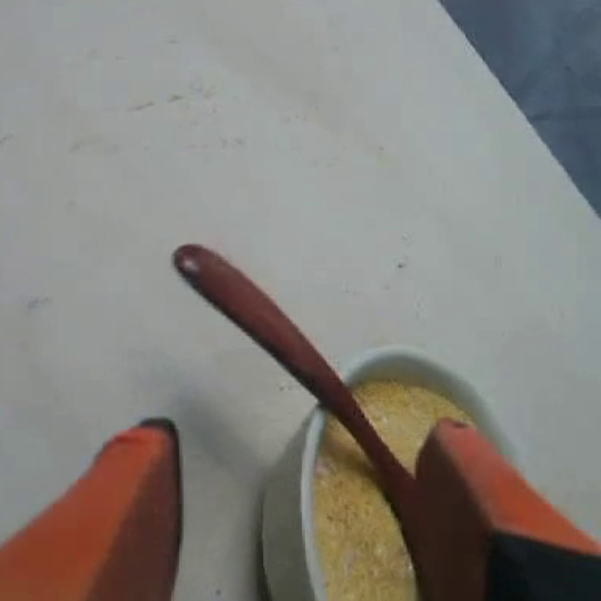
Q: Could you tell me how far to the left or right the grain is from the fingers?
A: 2.0 centimeters right, roughly.
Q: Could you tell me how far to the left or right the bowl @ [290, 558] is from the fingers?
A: 0.5 centimeters left, roughly.
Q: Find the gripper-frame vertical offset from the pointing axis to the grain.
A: 10.7 centimeters down relative to the gripper axis.
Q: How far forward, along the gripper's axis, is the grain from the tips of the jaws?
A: The grain: 10.3 centimeters.
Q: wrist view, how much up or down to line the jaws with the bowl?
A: Shift 9.4 centimeters down to line up.
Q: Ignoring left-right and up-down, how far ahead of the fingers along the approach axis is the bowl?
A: Estimated 9.0 centimeters.
